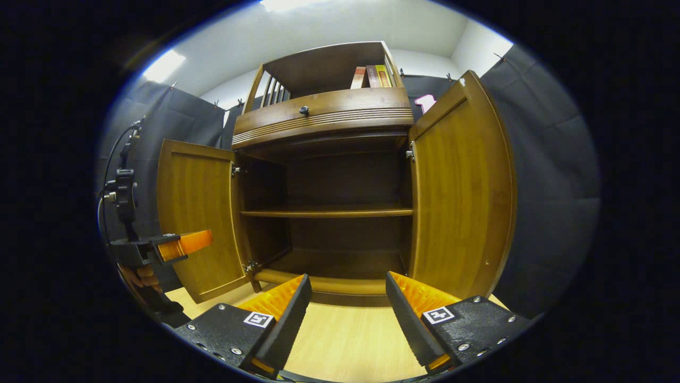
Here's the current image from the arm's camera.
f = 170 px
- the depth at the spot at (409, 157)?
- 40.8 centimeters, roughly.
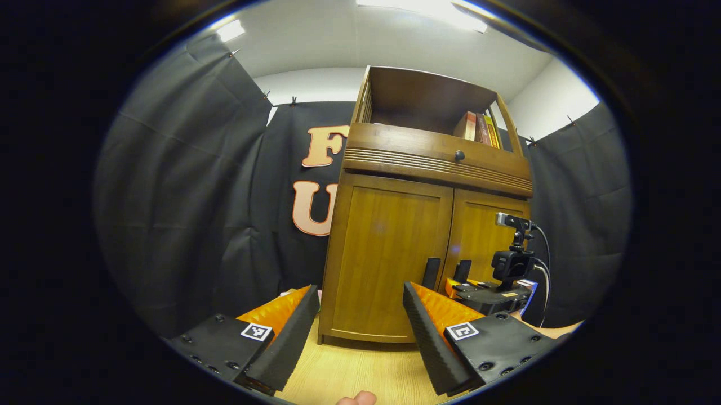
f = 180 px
- the depth at the spot at (253, 237)?
- 90.2 centimeters, roughly.
